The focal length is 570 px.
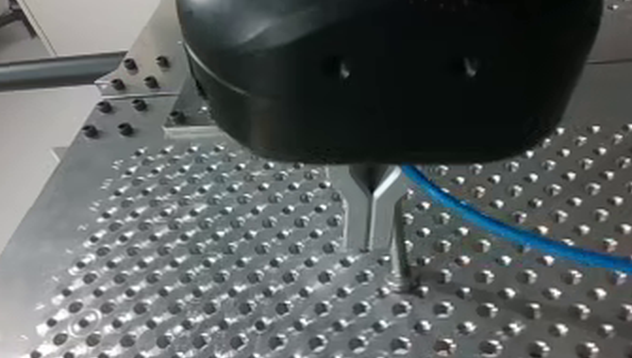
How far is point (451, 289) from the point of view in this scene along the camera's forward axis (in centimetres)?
28.2

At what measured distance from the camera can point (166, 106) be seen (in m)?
0.451

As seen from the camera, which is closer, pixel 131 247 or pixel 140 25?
pixel 131 247

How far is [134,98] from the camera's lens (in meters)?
0.458

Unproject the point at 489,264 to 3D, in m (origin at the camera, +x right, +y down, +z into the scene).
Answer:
(0.088, 0.044, 0.288)

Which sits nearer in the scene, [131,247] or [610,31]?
[131,247]

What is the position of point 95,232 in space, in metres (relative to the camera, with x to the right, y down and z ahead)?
(-0.138, 0.034, 0.362)

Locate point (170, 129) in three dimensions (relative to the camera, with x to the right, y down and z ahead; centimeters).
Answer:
(-10.5, -3.6, 42.0)

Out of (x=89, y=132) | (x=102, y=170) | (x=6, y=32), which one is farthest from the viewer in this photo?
(x=6, y=32)

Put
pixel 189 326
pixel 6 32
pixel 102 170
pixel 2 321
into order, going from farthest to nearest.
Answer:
pixel 6 32 > pixel 102 170 > pixel 2 321 > pixel 189 326

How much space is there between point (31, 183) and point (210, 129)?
1367 mm

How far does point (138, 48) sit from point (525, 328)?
1.360 ft

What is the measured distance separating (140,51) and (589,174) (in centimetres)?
38.6

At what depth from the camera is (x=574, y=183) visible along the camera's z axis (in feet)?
1.039

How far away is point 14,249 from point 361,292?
0.743 ft

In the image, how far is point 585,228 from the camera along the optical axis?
29.4cm

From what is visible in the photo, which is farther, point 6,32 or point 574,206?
point 6,32

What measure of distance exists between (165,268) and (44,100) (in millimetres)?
1763

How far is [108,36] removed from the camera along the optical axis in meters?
1.892

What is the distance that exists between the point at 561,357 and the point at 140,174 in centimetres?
28.4

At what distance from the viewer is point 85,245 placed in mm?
355

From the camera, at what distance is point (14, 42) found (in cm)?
219.0

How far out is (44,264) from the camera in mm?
350
